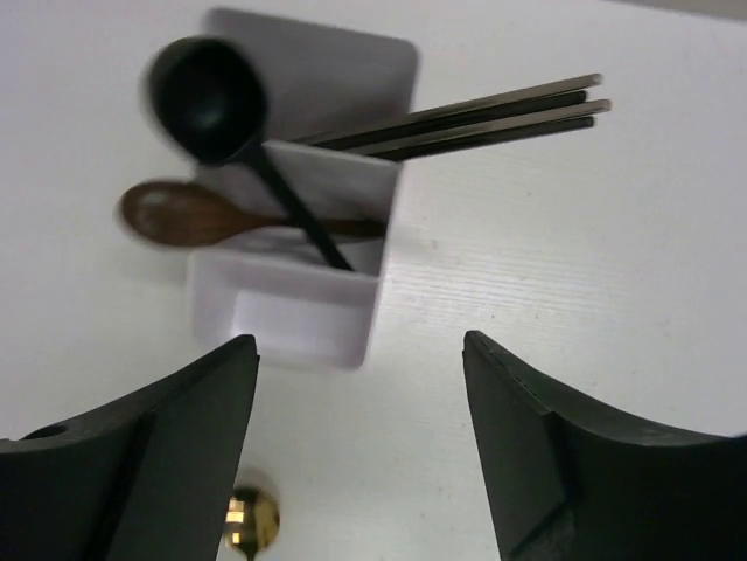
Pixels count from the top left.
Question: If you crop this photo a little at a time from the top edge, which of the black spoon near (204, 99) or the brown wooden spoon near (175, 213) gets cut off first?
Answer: the black spoon

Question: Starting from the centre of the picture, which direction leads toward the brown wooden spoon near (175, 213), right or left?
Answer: left

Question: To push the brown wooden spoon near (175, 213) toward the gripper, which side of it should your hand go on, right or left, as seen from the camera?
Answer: left

